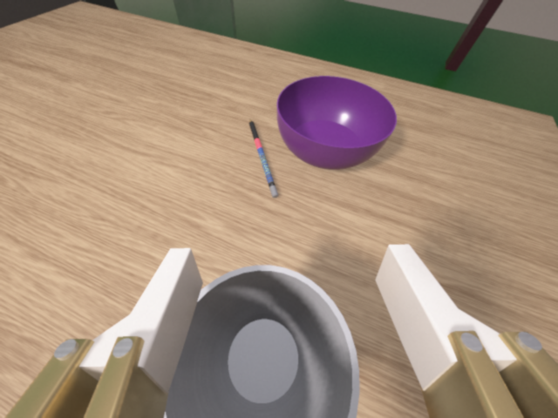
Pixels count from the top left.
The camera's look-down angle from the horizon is 57°.
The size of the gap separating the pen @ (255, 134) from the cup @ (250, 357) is 12.2 centimeters.
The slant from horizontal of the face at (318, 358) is 82°.
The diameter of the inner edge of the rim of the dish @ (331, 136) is 14.0 centimeters.
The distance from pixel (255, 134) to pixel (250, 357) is 25.7 centimeters.
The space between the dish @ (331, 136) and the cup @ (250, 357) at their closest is 15.3 centimeters.
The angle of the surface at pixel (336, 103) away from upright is 23°.
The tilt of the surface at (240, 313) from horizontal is 82°.
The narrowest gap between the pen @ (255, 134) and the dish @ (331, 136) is 2.9 centimeters.
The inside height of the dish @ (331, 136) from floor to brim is 5.4 centimeters.
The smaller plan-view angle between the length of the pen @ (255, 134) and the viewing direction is 19°.
